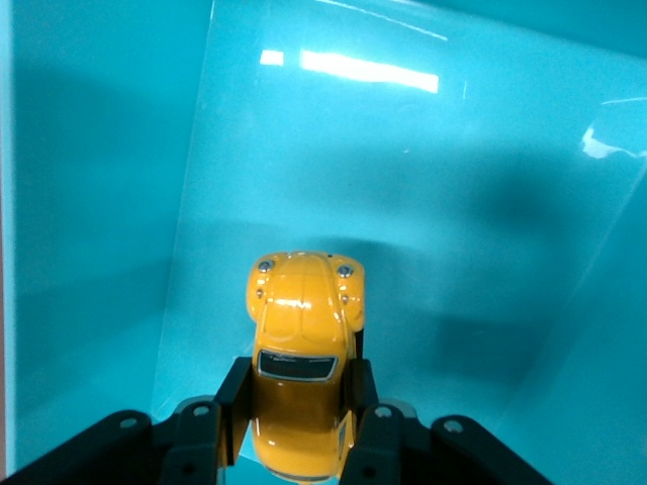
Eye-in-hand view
Question: Report the point-to-point distance between the yellow beetle car at pixel [301, 355] and the surface at [218, 191]. Answer in a sentence.
Answer: A string stretched from the yellow beetle car at pixel [301, 355] to the surface at [218, 191] would measure 0.121 m.

Question: Report the point-to-point distance between the surface at [489, 281] and the surface at [431, 252]. Answer in a sentence.
Answer: A string stretched from the surface at [489, 281] to the surface at [431, 252] would measure 0.036 m.

Question: Report the point-to-point distance between the surface at [592, 138] and the surface at [64, 298]. Answer in a sentence.
Answer: A string stretched from the surface at [592, 138] to the surface at [64, 298] would measure 0.253 m.

